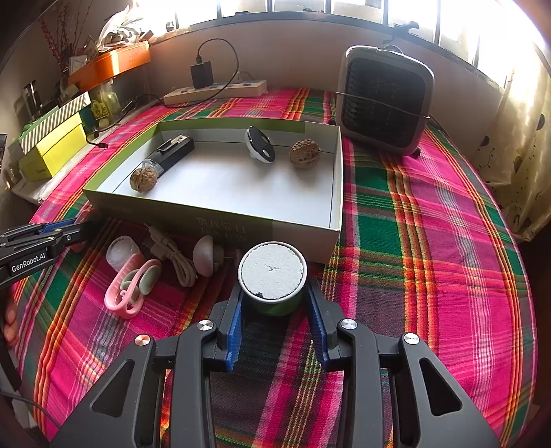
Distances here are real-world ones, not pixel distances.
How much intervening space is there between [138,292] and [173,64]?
64.2 cm

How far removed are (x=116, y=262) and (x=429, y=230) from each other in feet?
0.845

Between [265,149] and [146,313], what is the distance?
0.577 ft

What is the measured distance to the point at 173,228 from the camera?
0.148 m

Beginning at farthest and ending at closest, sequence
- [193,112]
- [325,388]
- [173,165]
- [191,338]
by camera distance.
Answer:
[193,112] → [173,165] → [325,388] → [191,338]

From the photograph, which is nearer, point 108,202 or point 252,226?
point 252,226

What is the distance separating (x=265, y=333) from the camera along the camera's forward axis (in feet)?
0.368

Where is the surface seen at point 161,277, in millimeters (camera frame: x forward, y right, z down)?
(134, -80, 33)

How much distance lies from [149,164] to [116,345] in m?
0.177

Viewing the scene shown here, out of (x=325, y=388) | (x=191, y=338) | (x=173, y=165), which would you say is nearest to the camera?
(x=191, y=338)

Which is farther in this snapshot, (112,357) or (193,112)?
(193,112)

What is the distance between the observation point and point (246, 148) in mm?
232

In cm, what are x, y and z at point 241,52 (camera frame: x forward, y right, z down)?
(39.6, -8.3, -45.9)

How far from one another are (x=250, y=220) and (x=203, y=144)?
18.0cm

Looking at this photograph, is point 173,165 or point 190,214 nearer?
point 190,214

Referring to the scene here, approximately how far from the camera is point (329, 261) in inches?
5.27

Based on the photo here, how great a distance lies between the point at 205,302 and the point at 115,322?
74mm

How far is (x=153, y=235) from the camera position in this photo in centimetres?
14.2

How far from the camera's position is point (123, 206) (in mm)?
145

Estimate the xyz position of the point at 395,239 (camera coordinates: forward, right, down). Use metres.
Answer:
(0.151, 0.098, 0.006)

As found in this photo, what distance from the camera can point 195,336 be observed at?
70mm

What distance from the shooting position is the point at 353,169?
0.209 meters

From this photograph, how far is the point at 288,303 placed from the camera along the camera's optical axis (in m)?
0.101
